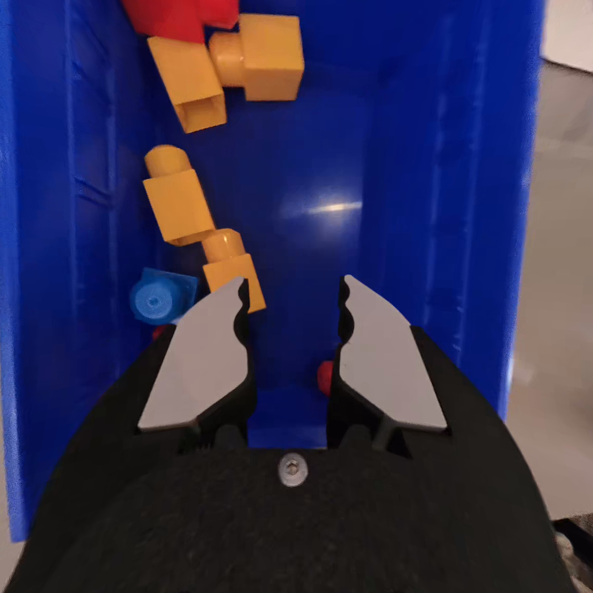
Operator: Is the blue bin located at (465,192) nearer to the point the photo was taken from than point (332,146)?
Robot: Yes
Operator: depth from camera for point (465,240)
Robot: 14.7 centimeters
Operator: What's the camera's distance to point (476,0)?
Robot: 14.2 centimeters
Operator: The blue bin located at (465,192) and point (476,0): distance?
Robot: 10.8 centimeters
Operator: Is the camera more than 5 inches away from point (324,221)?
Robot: Yes
